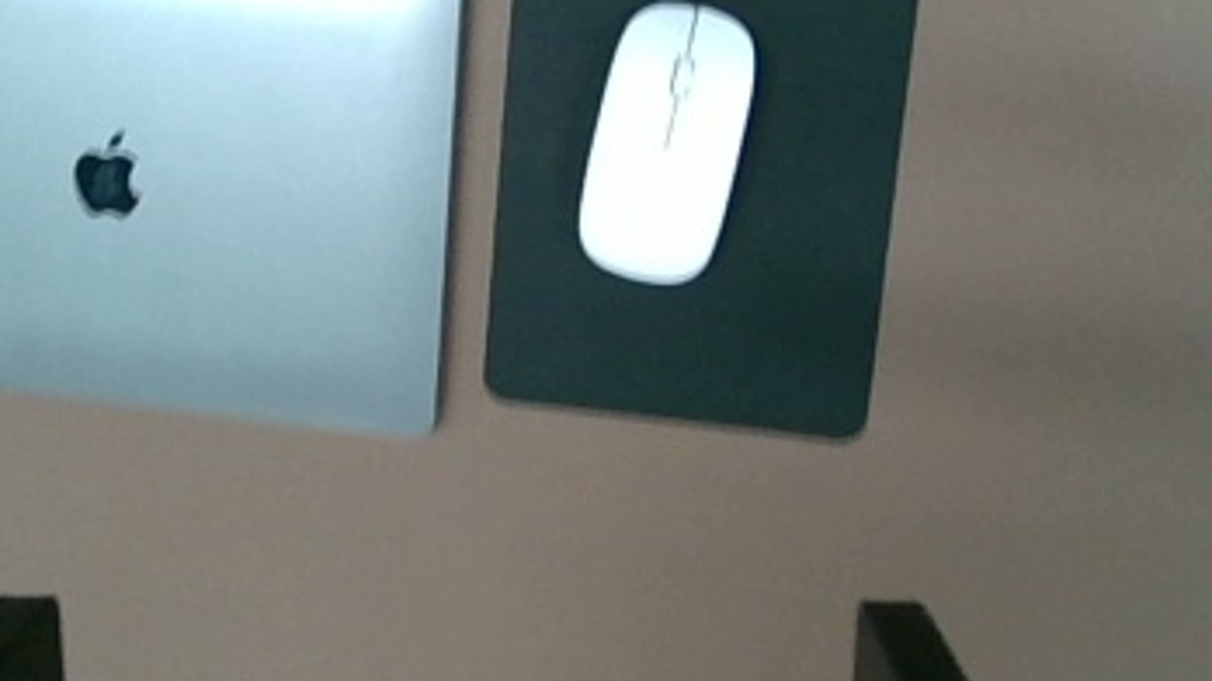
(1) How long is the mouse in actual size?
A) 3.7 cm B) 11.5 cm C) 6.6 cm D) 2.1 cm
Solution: B)
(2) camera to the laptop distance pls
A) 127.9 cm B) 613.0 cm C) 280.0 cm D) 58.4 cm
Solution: D)
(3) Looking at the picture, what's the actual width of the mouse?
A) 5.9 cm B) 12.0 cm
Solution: A)
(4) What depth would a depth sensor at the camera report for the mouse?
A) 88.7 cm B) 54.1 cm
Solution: B)
